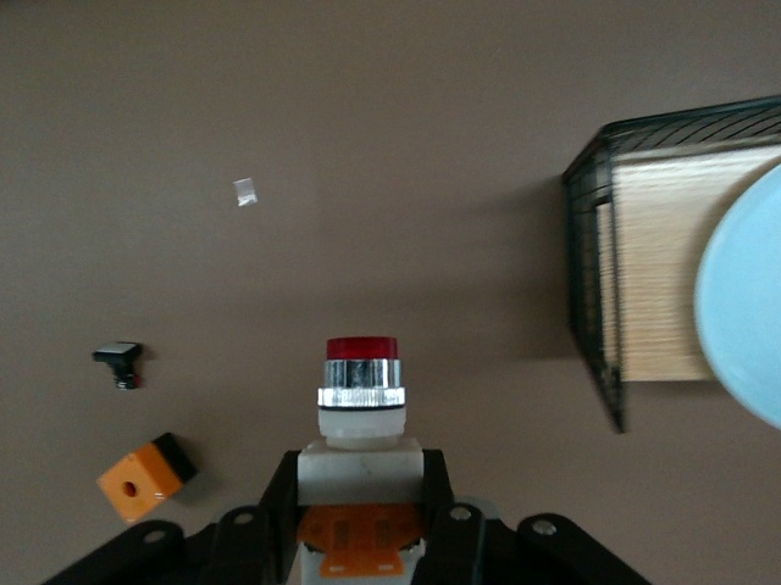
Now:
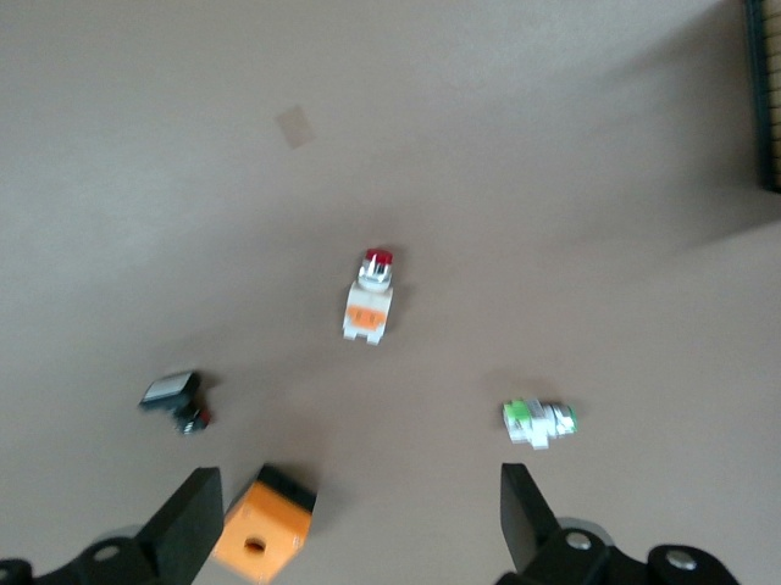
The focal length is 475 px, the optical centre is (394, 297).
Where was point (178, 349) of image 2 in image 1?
[134, 323]
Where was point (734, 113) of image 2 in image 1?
[554, 262]
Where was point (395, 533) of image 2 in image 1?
hidden
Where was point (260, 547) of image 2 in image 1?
[134, 491]
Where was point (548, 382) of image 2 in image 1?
hidden
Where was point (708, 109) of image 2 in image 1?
[535, 253]
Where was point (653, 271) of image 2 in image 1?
[480, 369]
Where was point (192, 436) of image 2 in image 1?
[123, 391]
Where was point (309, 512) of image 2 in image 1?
[181, 480]
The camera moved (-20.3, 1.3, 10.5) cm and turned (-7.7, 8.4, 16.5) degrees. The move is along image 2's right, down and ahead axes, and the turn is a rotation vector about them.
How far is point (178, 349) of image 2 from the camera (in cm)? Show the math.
In image 1: (134, 323)
Lens distortion: small
Without the rotation = (134, 323) rotated by (7.7, -8.4, -16.5) degrees = (50, 349)
Shift in x = 50 - 178 = -128 px
Pixels from centre = 50 - 394 = -344 px
Depth = (focal length · move right - pixels from centre · move ahead) / shift = (475 · (-20.3) - (-344) · 10.5) / (-128) = (-9642.5 - (-3612)) / (-128) = -6030.5 / (-128) = 47.1 cm
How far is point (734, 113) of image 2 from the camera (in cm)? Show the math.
In image 1: (554, 262)
Lens distortion: small
Without the rotation = (554, 262) rotated by (7.7, -8.4, -16.5) degrees = (458, 166)
Shift in x = 458 - 734 = -276 px
Pixels from centre = 458 - 394 = 64 px
Depth = (focal length · move right - pixels from centre · move ahead) / shift = (475 · (-20.3) - 64 · 10.5) / (-276) = (-9642.5 - 672) / (-276) = -10314.5 / (-276) = 37.4 cm
